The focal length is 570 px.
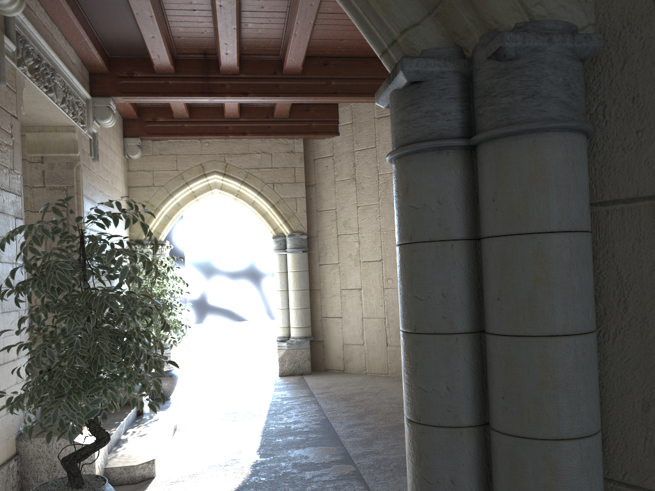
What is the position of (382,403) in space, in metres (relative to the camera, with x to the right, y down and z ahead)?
(0.51, 1.23, 5.27)

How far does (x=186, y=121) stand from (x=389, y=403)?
4035 mm

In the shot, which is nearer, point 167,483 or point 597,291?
point 597,291

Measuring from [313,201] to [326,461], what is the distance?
4159mm

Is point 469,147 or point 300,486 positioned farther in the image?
point 300,486

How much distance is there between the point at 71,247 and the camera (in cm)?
251

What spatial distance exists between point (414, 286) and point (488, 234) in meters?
0.23

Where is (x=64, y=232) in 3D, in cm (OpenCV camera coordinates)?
(-119, -18, 256)

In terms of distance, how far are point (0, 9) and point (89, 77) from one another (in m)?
2.22

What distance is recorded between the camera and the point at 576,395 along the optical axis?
4.16 ft

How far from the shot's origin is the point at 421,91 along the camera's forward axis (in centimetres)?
142

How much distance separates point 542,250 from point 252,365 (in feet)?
23.0

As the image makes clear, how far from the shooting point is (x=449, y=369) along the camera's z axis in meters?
1.40

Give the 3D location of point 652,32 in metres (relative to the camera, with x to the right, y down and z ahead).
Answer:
(0.74, -0.54, 1.28)

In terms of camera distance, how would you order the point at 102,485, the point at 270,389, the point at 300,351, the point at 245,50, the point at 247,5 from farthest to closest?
1. the point at 300,351
2. the point at 270,389
3. the point at 245,50
4. the point at 247,5
5. the point at 102,485

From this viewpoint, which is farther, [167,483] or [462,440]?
[167,483]

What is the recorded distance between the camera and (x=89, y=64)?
495cm

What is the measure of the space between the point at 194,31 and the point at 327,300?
3.55 m

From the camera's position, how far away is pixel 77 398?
2.36 metres

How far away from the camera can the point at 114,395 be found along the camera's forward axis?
2378 mm

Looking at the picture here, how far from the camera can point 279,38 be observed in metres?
5.03

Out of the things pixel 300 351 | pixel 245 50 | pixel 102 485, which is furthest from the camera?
pixel 300 351

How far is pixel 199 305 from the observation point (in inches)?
342
